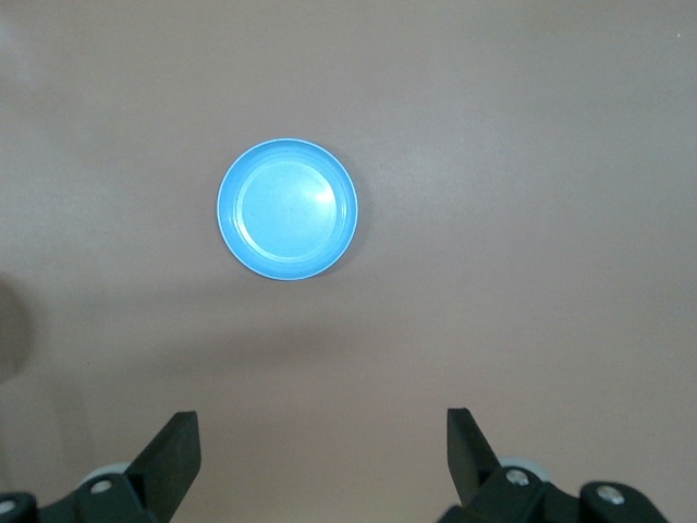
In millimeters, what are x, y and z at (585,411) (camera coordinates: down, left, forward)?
(227, -359, 640)

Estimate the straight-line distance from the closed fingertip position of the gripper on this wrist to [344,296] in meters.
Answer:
0.46

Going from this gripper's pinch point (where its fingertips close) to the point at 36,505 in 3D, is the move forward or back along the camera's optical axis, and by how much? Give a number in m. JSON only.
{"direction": "back", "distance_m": 0.061}

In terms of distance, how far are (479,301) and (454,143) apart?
0.23 meters

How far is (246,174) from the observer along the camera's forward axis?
594mm

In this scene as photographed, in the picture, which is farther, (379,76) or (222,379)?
(222,379)

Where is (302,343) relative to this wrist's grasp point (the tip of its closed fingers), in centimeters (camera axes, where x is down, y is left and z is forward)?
(6.0, 6.2, 46.5)

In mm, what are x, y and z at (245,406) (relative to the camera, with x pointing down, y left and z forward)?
(218, 160, 638)

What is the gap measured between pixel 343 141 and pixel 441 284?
0.25 meters

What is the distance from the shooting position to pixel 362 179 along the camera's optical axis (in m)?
0.61

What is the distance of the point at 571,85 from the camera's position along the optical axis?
1.945ft

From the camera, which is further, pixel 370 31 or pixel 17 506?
pixel 370 31

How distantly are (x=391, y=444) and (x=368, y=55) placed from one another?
0.57m

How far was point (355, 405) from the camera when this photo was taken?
63.8cm

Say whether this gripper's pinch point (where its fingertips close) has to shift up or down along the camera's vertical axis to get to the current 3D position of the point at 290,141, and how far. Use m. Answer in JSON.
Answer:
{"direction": "up", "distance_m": 0.229}

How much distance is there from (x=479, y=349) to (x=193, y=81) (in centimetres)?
56.9

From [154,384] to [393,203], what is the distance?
451mm

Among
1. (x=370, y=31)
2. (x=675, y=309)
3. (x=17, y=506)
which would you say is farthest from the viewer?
(x=675, y=309)

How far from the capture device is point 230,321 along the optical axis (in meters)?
0.63

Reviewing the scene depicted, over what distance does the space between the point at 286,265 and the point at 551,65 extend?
0.47 meters

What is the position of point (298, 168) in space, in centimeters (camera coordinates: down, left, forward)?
(-13.4, 7.4, 59.6)

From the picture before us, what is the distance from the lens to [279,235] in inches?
23.86

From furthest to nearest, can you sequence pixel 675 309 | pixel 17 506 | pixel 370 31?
pixel 675 309 → pixel 370 31 → pixel 17 506

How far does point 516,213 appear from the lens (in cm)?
61.1

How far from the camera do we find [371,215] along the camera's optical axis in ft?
2.00

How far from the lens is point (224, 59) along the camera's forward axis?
58.9cm
